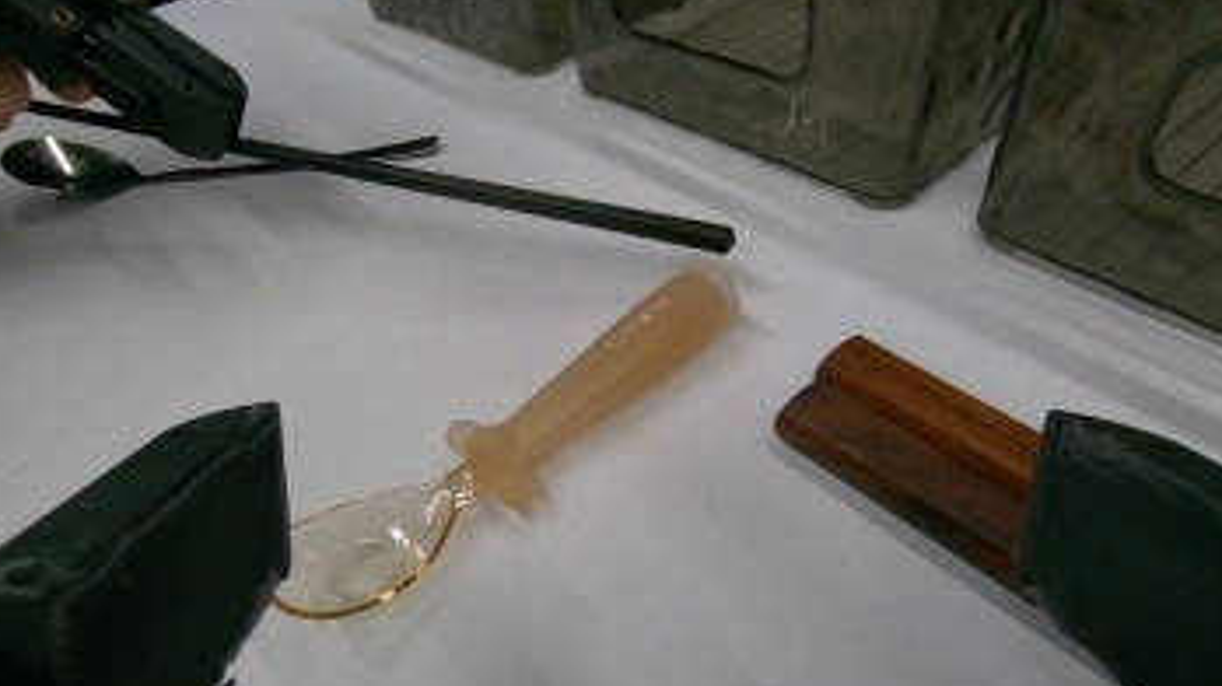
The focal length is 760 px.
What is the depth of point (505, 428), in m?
0.182
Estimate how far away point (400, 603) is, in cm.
16.0
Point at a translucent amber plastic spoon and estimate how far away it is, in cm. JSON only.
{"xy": [365, 547], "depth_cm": 17.1}
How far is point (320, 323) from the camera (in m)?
0.231
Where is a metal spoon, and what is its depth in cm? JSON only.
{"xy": [61, 166], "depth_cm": 30.9}
